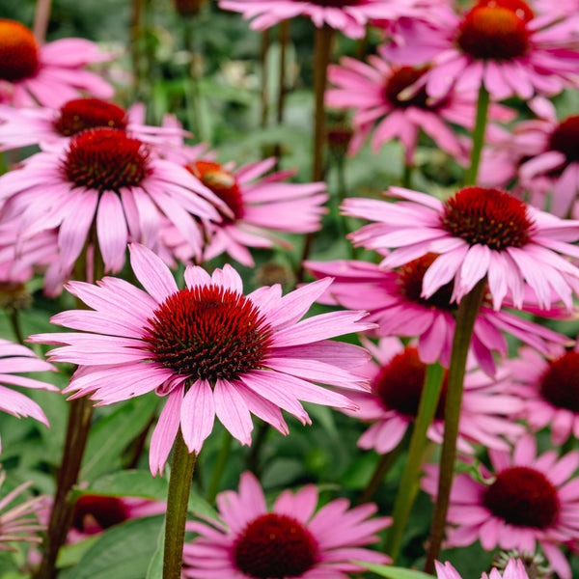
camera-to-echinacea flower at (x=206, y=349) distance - 34 centimeters
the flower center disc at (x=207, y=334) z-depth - 34 centimeters
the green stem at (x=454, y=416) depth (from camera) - 39 centimeters
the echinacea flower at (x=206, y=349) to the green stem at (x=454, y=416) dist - 10 centimeters
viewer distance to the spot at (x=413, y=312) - 42 centimeters
